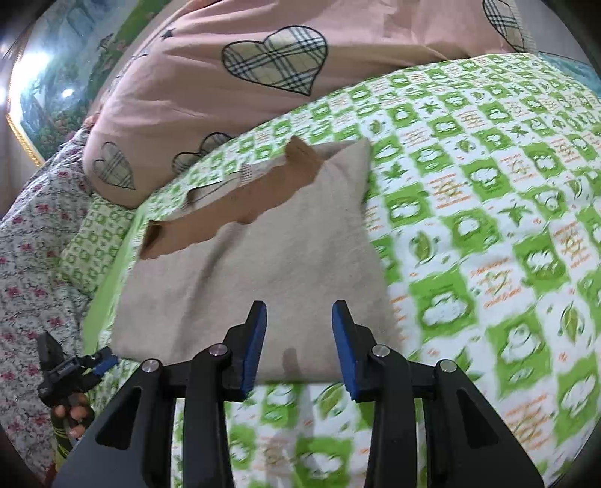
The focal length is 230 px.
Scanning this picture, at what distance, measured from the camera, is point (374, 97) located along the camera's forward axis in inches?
12.13

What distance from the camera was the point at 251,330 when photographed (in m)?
0.094

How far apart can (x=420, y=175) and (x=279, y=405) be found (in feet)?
0.731

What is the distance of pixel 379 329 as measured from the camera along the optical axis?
0.432ft

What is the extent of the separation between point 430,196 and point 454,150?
66 millimetres

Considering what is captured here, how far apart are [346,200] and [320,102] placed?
29.2 cm

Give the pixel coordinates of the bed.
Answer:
(507,210)

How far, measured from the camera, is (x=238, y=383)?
0.067m

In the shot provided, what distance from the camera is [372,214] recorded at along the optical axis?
198 mm

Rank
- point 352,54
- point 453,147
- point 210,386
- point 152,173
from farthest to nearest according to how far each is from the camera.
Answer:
point 152,173, point 352,54, point 453,147, point 210,386

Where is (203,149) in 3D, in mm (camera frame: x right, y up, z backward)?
(-233, 244, -494)

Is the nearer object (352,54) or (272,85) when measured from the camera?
(352,54)

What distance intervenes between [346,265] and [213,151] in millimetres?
455

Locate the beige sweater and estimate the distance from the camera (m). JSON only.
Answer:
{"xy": [259, 270], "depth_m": 0.220}

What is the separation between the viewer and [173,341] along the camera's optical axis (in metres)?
0.210

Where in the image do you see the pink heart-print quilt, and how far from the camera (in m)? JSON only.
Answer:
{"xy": [233, 86], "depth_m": 0.378}

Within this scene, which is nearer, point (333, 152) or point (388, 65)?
point (333, 152)

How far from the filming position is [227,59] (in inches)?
12.95

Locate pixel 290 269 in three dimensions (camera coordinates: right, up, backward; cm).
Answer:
(-0.8, -1.7, -20.2)

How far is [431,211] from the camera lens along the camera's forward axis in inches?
6.33
